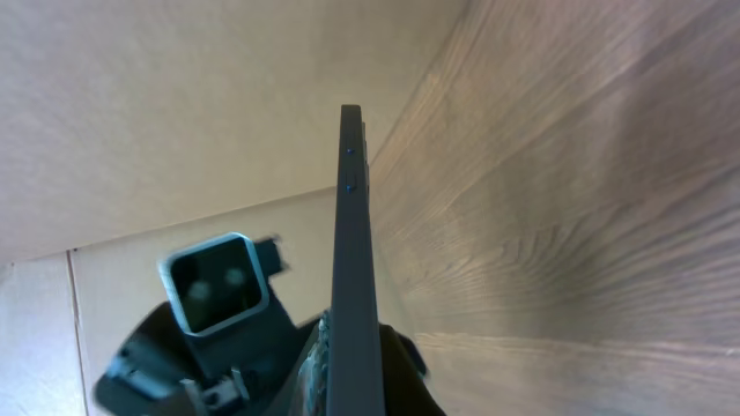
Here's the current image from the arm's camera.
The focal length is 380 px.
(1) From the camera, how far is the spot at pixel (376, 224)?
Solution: 90.4 cm
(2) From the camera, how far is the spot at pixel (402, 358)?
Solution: 7.4 cm
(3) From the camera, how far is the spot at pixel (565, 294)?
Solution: 40.0 cm
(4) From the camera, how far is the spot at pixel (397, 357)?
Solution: 7.4 cm
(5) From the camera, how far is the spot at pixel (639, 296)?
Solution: 32.1 cm
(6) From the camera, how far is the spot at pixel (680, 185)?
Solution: 26.8 cm
